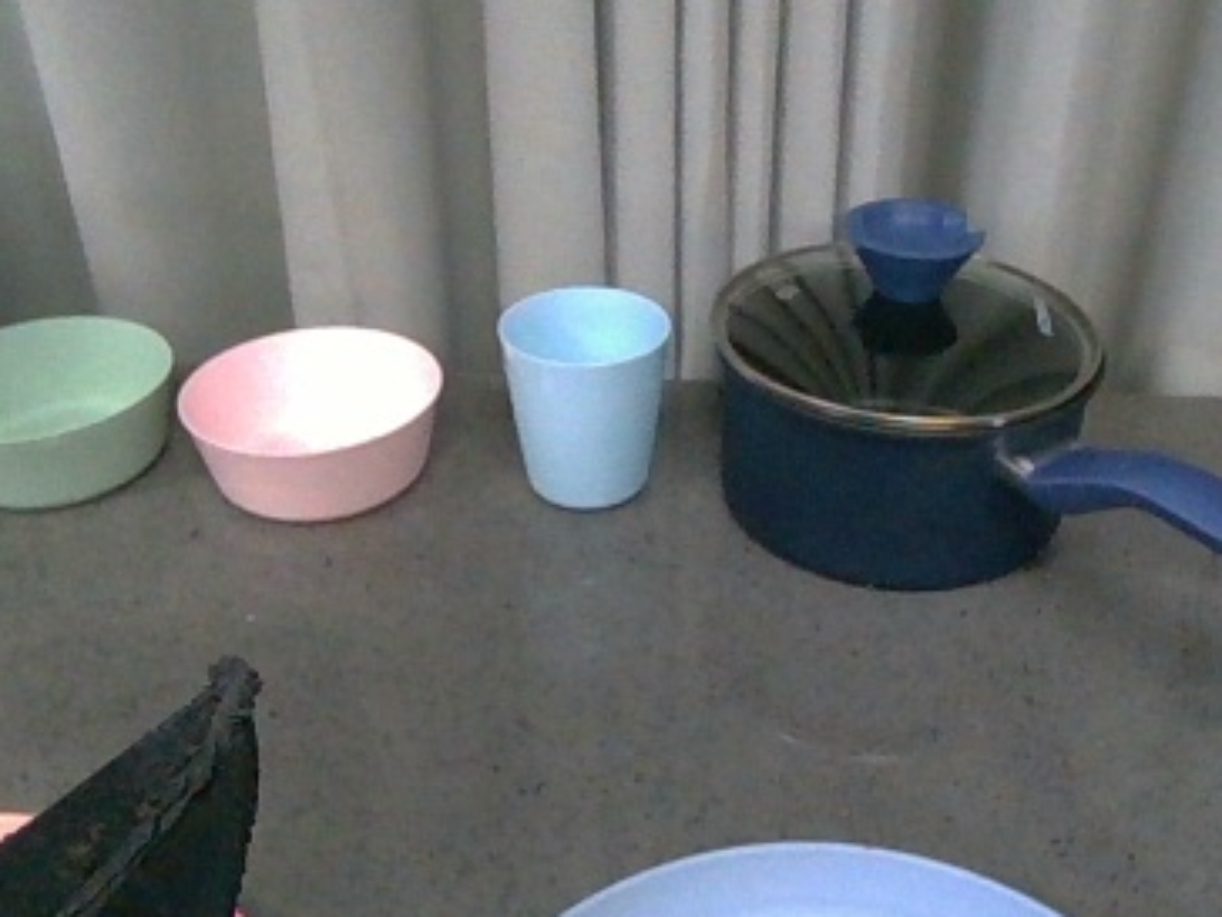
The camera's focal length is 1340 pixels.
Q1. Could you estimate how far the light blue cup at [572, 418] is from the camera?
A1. 58 cm.

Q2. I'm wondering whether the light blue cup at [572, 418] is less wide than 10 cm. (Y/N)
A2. Y.

